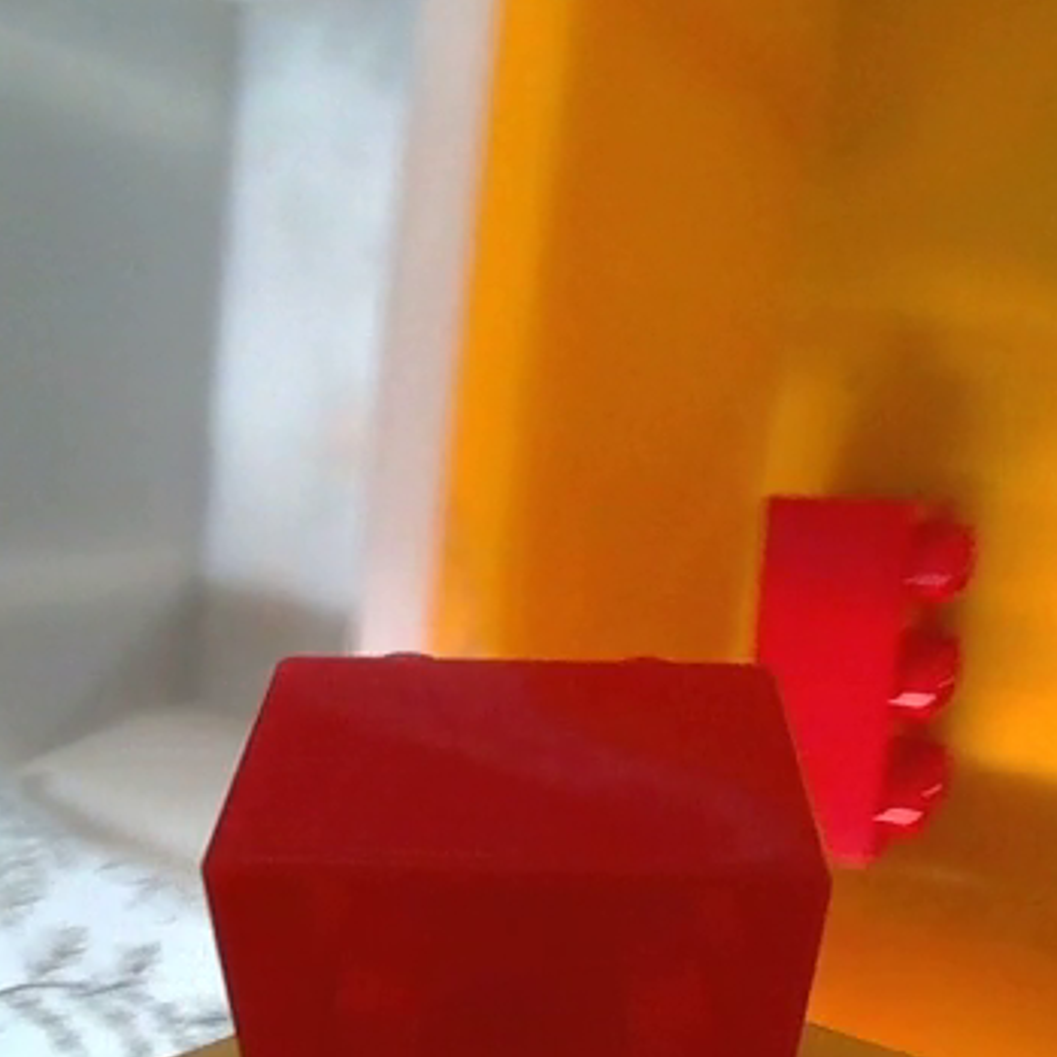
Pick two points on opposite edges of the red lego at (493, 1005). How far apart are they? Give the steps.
Real span ~ 3.1 cm
Edges: (231, 1005), (807, 1005)
Apparent span = 807 - 231 = 576 px
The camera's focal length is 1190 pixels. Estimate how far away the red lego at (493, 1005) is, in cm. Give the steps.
Depth = focal length * real span / apparent span = 1190 * 3.1 / 576 = 6.4 cm
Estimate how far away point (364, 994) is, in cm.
6.4
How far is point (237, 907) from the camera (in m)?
0.06
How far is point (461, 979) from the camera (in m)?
0.06
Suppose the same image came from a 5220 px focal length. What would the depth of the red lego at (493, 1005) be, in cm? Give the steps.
Depth = focal length * real span / apparent span = 5220 * 3.1 / 576 = 28.1 cm
